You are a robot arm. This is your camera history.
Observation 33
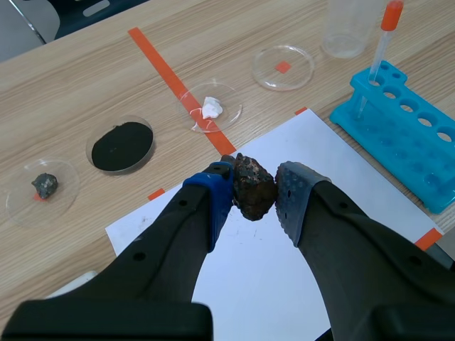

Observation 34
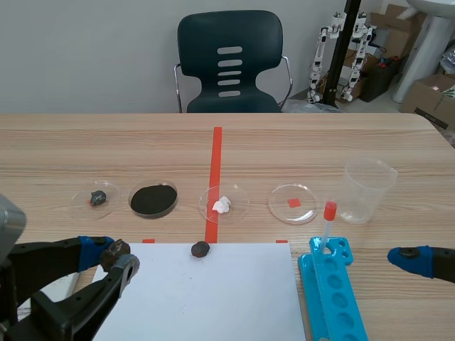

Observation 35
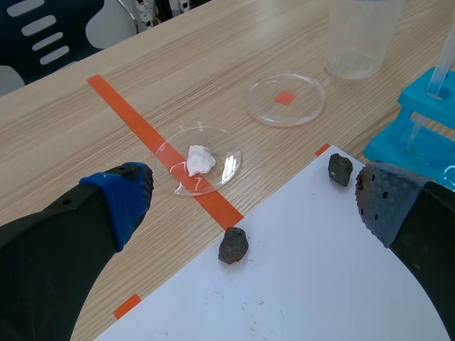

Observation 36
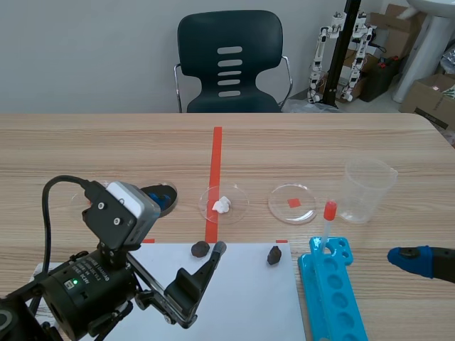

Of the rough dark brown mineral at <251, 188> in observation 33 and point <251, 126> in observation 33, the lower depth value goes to the rough dark brown mineral at <251, 188> in observation 33.
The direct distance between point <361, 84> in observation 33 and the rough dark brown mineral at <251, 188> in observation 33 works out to 23.4 cm.
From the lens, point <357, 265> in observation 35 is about 20.1 cm away.
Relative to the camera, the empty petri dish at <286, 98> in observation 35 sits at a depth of 32.4 cm.
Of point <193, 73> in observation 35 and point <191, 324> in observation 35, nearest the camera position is point <191, 324> in observation 35.
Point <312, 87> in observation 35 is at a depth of 33.1 cm.
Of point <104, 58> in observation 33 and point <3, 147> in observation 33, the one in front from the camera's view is point <3, 147> in observation 33.
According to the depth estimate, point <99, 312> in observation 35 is 20.1 cm from the camera.
